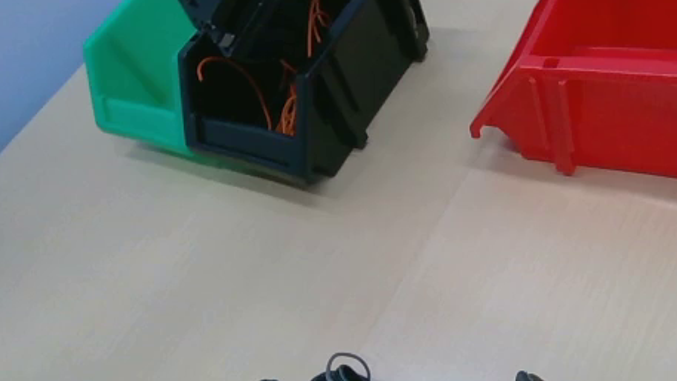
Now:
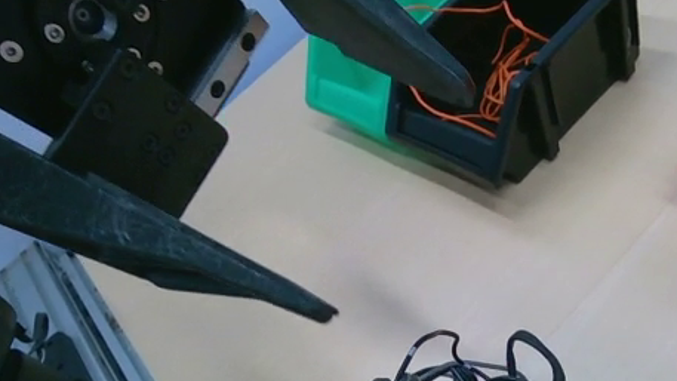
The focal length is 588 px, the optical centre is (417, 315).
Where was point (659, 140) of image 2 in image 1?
[454, 110]
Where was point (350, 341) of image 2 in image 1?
[185, 366]
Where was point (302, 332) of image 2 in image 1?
[134, 368]
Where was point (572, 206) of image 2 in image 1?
[384, 187]
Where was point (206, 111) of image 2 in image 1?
moved
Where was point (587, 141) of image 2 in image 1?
[389, 123]
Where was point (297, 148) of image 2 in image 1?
[100, 178]
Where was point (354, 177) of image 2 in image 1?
[165, 197]
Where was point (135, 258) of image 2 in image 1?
moved
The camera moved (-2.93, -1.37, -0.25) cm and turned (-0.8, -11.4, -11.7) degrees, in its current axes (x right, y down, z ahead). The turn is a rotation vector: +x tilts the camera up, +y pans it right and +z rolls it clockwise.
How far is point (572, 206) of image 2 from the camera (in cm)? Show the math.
Match in image 1: (384, 187)
Lens distortion: small
Without the rotation = (384, 187) rotated by (0.8, 11.4, 11.7) degrees = (529, 185)
Disparity in x = 529 - 572 = -43 px
Pixels from centre = 529 - 417 = 112 px
Depth = (focal length * move right - pixels from centre * move ahead) / disparity = (588 * (-2.93) - 112 * (-0.25)) / (-43) = (-1722.84 - (-28)) / (-43) = -1694.84 / (-43) = 39.4 cm
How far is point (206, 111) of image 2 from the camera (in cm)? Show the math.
Match in image 1: it moved, so can't triangulate
Depth by eye ≈ 19.9 cm
